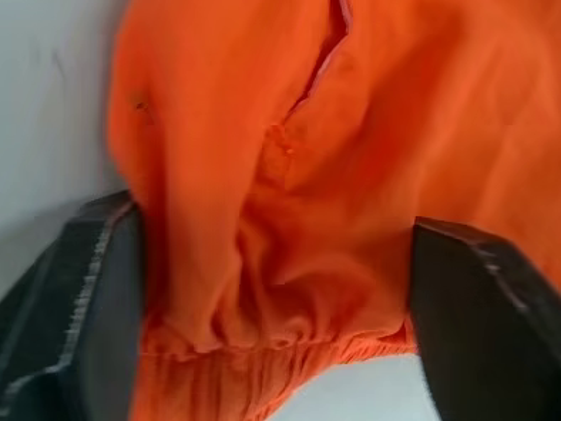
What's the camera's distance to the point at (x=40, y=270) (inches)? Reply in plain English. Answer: The depth of the point at (x=40, y=270) is 2.7 in.
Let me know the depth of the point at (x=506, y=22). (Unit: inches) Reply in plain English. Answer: The distance from the camera to the point at (x=506, y=22) is 4.3 in.
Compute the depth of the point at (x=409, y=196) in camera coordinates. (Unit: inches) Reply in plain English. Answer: The distance between the lens and the point at (x=409, y=196) is 3.9 in.
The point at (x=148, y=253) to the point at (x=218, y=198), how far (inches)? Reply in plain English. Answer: The point at (x=148, y=253) and the point at (x=218, y=198) are 0.6 in apart.
